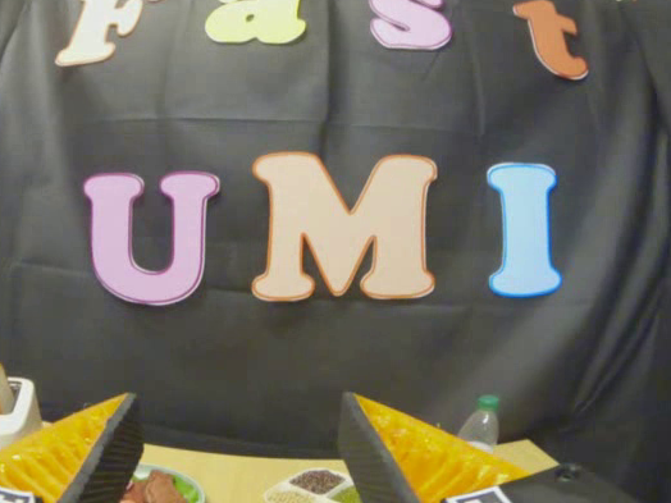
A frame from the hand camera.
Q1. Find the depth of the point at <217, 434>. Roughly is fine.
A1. 78 centimetres

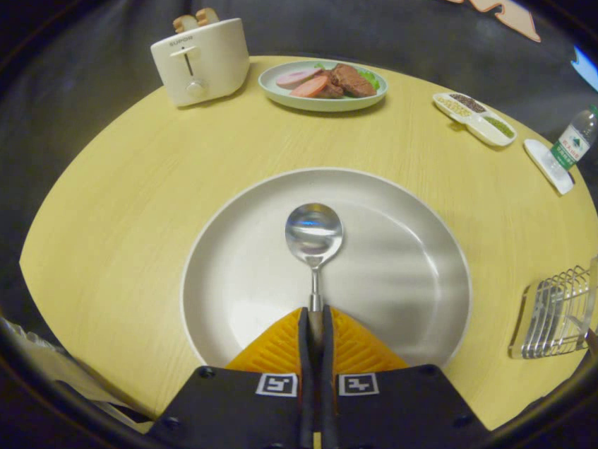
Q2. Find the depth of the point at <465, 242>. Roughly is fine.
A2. 19 centimetres

